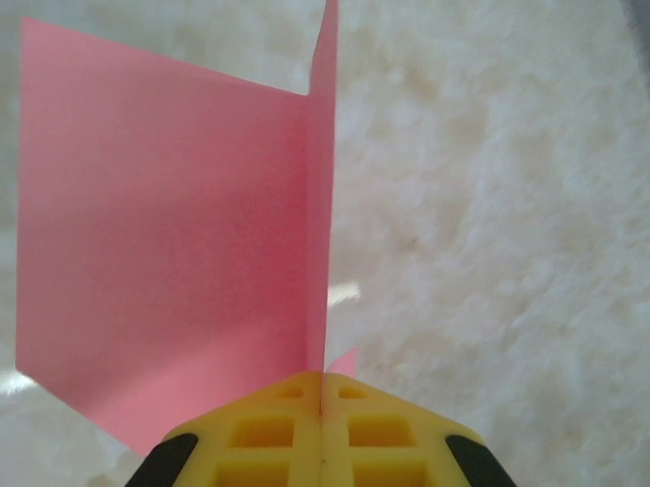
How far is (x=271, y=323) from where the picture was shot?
244 millimetres

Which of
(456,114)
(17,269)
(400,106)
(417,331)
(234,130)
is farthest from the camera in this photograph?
(456,114)

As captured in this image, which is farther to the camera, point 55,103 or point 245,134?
point 245,134

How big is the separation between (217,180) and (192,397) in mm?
126

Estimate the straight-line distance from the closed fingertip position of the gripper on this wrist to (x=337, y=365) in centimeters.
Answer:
16.7

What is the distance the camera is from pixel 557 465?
0.317 meters

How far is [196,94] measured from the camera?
9.54 inches

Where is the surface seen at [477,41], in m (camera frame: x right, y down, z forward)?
(0.141, -0.182, 0.350)

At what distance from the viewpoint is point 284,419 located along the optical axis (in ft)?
0.231

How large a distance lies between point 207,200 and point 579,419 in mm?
349

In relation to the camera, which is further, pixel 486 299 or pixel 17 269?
pixel 486 299

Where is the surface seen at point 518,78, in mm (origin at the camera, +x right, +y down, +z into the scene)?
(184, -155, 365)

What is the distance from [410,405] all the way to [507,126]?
1.119 feet

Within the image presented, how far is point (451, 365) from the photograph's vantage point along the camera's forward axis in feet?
0.951

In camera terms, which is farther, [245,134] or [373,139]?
[373,139]

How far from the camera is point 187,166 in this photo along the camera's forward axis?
235 millimetres

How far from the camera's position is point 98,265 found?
21.0 centimetres

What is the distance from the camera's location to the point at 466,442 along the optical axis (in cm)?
6.1

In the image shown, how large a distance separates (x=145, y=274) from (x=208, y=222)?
0.045 meters

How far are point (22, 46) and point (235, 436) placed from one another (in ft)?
0.800

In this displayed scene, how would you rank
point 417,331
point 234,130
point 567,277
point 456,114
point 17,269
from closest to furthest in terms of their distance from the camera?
point 17,269 < point 234,130 < point 417,331 < point 456,114 < point 567,277

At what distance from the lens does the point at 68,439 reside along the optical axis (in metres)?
0.194

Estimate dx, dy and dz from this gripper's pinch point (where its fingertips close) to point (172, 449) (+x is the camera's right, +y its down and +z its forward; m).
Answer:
(-0.023, -0.004, -0.035)

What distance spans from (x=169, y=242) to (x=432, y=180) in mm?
196

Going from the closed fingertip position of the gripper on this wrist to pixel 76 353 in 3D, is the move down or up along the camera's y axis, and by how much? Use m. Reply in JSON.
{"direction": "down", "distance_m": 0.020}

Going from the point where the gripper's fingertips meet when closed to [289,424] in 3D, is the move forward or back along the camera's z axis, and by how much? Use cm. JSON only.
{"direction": "back", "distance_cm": 2.4}

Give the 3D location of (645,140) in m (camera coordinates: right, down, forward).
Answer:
(0.360, -0.117, 0.435)
